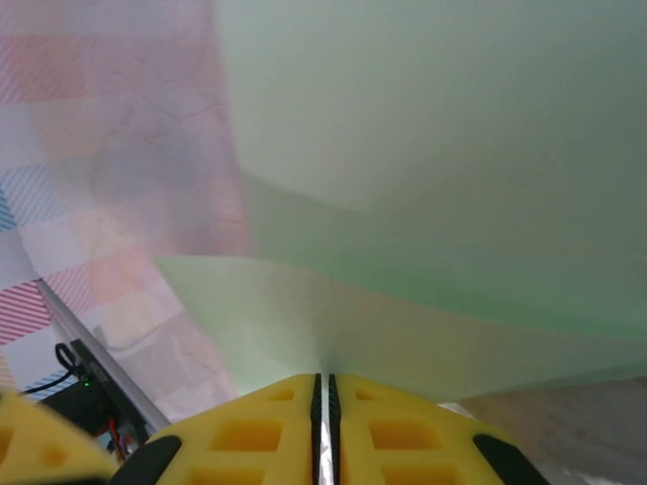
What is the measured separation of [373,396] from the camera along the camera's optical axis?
7.7cm

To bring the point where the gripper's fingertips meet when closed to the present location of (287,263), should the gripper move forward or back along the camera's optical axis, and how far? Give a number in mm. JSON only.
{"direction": "forward", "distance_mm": 19}

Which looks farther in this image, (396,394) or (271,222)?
(271,222)

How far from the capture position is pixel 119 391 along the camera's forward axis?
378 millimetres

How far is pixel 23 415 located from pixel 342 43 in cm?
11.3

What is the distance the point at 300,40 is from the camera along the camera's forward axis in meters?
0.082

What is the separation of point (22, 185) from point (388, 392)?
46.0 cm

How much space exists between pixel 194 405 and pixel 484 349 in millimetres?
196

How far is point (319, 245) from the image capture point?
0.099 meters

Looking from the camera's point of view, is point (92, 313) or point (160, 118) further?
point (92, 313)

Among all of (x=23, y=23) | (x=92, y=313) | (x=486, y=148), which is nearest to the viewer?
(x=486, y=148)

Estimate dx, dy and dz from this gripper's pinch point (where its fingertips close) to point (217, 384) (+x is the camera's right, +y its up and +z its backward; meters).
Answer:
(-0.049, -0.031, -0.093)

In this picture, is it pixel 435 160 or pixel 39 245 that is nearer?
pixel 435 160

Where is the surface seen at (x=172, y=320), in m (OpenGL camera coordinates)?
(-0.075, -0.039, -0.203)

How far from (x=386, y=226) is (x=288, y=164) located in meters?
0.031

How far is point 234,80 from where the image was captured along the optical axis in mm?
101

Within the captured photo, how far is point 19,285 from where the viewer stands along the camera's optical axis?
0.610 meters

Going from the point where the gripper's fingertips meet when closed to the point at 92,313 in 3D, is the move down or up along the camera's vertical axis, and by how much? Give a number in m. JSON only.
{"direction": "down", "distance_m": 0.028}

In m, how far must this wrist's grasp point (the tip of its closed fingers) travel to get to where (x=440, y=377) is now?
0.027

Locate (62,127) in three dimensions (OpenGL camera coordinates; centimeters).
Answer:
(-14.9, 6.8, -22.9)

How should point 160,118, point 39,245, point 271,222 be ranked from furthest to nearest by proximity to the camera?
point 39,245, point 160,118, point 271,222

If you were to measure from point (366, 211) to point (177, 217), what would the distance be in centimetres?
9.6

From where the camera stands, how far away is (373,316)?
0.093 metres

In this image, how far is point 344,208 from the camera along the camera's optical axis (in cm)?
8.9

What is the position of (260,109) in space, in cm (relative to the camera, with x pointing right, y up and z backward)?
(-1.4, 3.3, -9.8)

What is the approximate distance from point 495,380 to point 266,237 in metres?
0.069

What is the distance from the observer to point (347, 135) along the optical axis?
0.081 m
